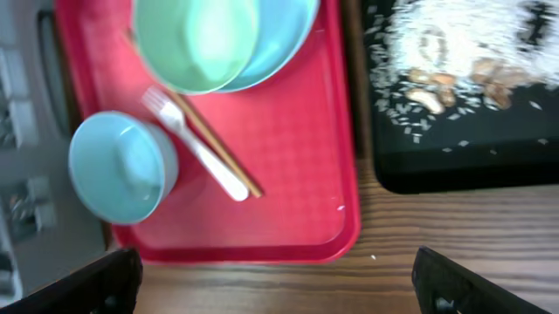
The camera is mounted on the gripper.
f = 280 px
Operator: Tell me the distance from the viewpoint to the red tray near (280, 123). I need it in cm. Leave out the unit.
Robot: 29.3
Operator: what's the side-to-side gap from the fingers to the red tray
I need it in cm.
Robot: right 0.3
